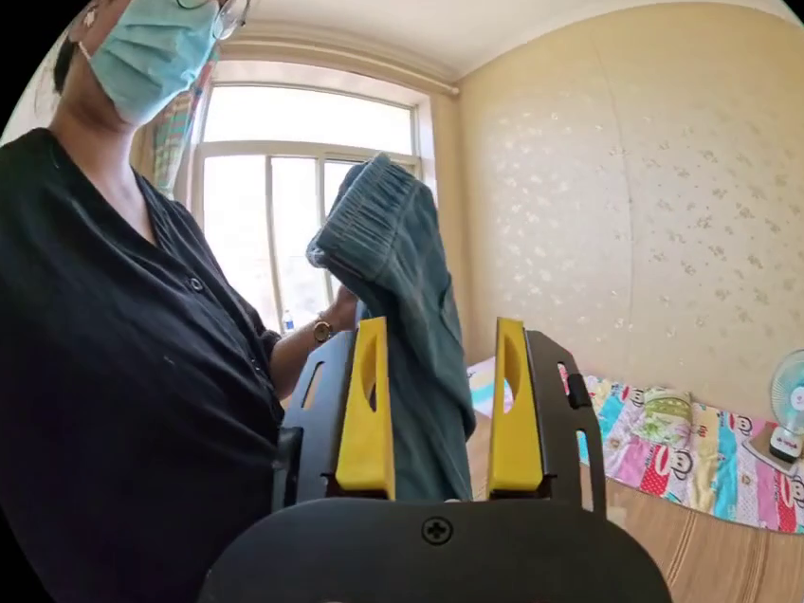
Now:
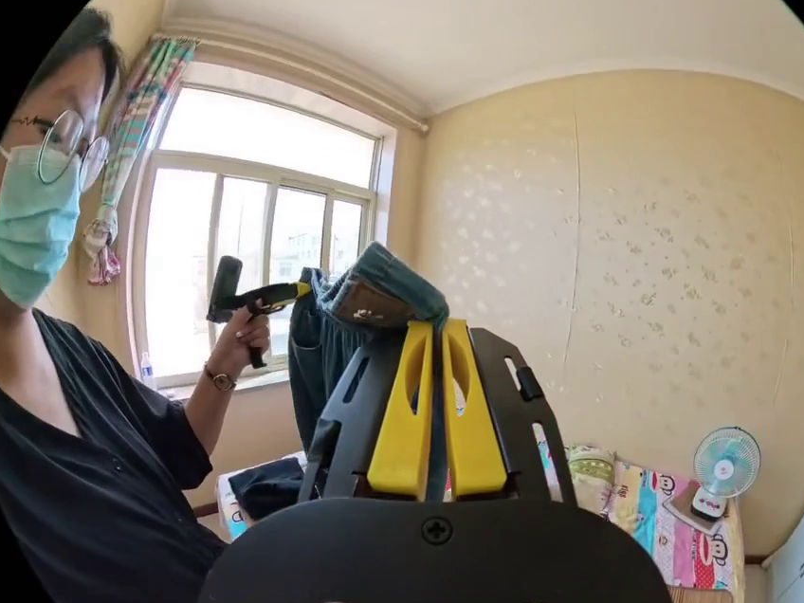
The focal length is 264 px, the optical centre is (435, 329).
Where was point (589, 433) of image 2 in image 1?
[662, 373]
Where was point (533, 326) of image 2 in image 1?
[593, 264]
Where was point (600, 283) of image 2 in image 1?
[655, 210]
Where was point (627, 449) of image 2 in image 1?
[702, 388]
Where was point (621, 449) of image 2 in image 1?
[696, 389]
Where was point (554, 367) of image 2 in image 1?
[619, 303]
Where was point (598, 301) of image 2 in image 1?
[656, 229]
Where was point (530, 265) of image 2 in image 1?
[582, 203]
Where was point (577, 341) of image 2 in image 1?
[640, 273]
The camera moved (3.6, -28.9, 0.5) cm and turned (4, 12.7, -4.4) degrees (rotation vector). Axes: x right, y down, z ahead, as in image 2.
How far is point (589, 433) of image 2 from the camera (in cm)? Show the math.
Match in image 1: (662, 373)
Lens distortion: too large to triangulate
Estimated depth: about 187.1 cm
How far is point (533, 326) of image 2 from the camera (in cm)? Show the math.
Match in image 1: (593, 264)
Lens distortion: too large to triangulate
Estimated depth: about 220.8 cm
